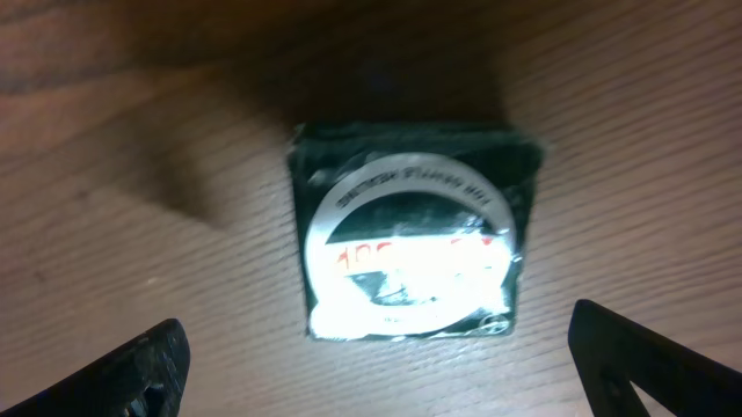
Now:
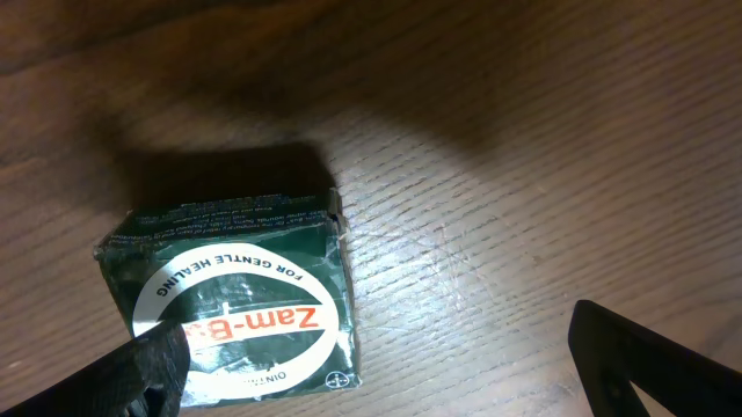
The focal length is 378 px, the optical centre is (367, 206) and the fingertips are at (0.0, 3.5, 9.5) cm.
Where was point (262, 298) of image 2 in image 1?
[438, 222]
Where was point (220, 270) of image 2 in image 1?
[406, 185]
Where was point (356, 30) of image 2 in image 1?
out of view
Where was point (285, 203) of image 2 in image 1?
[471, 126]
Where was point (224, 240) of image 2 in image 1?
[421, 150]
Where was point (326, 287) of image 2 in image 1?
[511, 216]
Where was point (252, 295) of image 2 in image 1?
[428, 218]
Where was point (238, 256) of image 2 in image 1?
[429, 170]
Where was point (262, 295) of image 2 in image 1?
[439, 220]
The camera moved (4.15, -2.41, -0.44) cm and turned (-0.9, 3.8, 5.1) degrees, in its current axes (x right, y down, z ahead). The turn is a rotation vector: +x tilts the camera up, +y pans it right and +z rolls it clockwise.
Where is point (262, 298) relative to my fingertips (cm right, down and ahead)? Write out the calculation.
In image 1: (438, 222)
Lens distortion: small
Without the rotation = (438, 222) rotated by (0.9, -3.8, -5.1) degrees = (413, 211)
Disparity in x = 413 - 262 = 151 px
Pixels from centre = 413 - 367 = 46 px
Depth = (focal length · move right - pixels from centre · move ahead) / disparity = (378 · 4.15 - 46 · (-0.44)) / 151 = (1568.7 - (-20.24)) / 151 = 1588.94 / 151 = 10.5 cm
Right of the camera = (x - centre x) · depth / focal length = (262 - 367) · 10.5 / 378 = -2.9 cm
Down from the camera = (y - centre y) · depth / focal length = (298 - 206) · 10.5 / 378 = 2.6 cm
From the fingertips = (right, down, depth) - fingertips = (-2.9, 2.6, 10.5) - (0.0, 3.5, 9.5) = (-2.9, -0.9, 1.0) cm
Would the fingertips close on that exact spot? maybe
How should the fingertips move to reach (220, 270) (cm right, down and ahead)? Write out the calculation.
In image 1: (406, 185)
Lens distortion: small
Without the rotation = (406, 185) rotated by (0.9, -3.8, -5.1) degrees = (379, 177)
Disparity in x = 379 - 220 = 159 px
Pixels from centre = 379 - 367 = 12 px
Depth = (focal length · move right - pixels from centre · move ahead) / disparity = (378 · 4.15 - 12 · (-0.44)) / 159 = (1568.7 - (-5.28)) / 159 = 1573.98 / 159 = 9.9 cm
Right of the camera = (x - centre x) · depth / focal length = (220 - 367) · 9.9 / 378 = -3.9 cm
Down from the camera = (y - centre y) · depth / focal length = (270 - 206) · 9.9 / 378 = 1.7 cm
From the fingertips = (right, down, depth) - fingertips = (-3.9, 1.7, 9.9) - (0.0, 3.5, 9.5) = (-3.9, -1.8, 0.4) cm
Would the fingertips close on that exact spot? maybe
